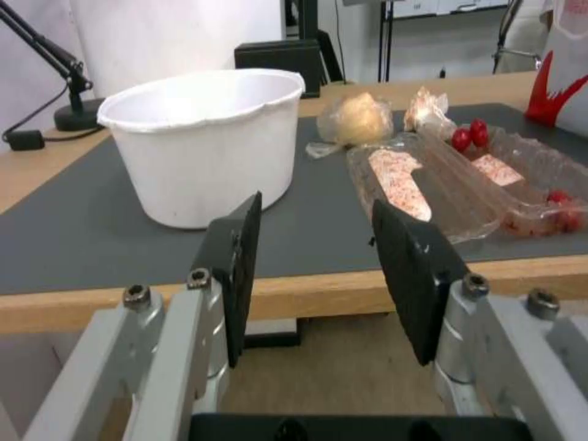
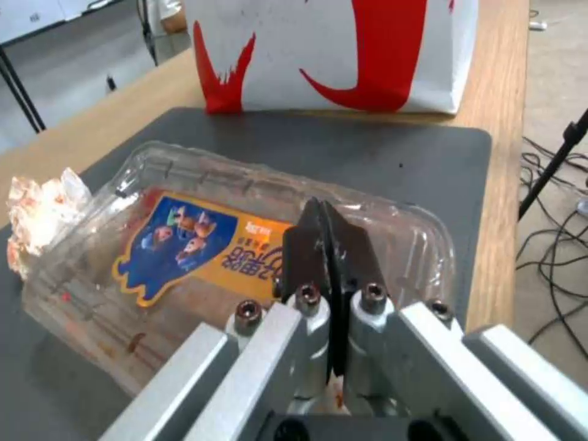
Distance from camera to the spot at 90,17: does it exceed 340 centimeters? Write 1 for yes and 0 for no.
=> 0
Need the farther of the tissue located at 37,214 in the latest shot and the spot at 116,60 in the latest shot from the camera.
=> spot at 116,60 in the latest shot
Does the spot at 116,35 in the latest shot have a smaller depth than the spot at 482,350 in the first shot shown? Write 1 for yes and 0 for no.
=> 0
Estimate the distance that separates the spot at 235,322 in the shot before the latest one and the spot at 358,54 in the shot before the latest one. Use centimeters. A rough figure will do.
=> 306
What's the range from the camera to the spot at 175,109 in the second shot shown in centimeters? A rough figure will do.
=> 41
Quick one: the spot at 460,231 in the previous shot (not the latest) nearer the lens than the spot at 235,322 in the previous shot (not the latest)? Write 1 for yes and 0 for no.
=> 0
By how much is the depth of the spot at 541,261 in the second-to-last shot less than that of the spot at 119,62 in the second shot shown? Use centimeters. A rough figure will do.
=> 239
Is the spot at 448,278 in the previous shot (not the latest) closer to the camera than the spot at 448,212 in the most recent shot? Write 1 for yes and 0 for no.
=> 1
